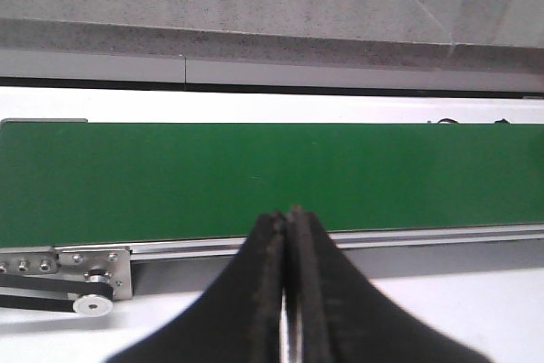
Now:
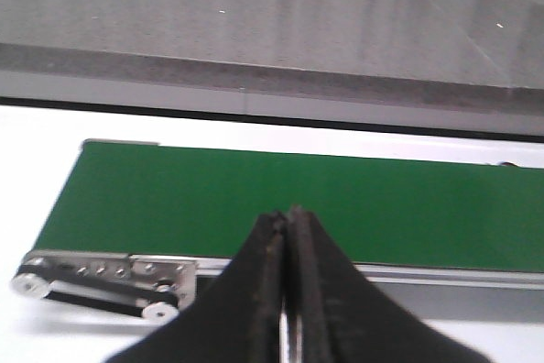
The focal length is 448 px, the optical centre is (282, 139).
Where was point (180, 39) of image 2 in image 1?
[111, 3]
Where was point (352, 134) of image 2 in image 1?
[298, 98]
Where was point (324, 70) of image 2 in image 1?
[267, 32]
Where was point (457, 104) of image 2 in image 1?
[401, 64]
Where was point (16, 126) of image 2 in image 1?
out of view
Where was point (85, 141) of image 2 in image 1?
[2, 122]
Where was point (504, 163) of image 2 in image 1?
[444, 120]
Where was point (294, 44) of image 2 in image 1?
[235, 6]
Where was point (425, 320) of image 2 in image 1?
[369, 280]
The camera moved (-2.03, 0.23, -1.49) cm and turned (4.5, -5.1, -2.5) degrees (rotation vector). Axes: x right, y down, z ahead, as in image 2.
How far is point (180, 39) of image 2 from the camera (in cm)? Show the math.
In image 1: (111, 3)
Lens distortion: small
With the camera's turn undone = (111, 3) rotated by (-4.5, 5.1, 2.5) degrees = (163, 38)
Parallax in x = 163 − 180 = -17 px
Pixels from centre = 163 − 282 = -119 px
Depth = (focal length × move right − pixels from centre × move ahead) ÷ parallax = (448 × (-2.03) − (-119) × (-1.49)) ÷ (-17) = (-909.44 − 177.31) ÷ (-17) = -1086.75 ÷ (-17) = 63.9 cm
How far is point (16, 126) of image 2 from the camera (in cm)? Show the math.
In image 1: out of view, so can't triangulate
Depth by eye ≈ 59.2 cm
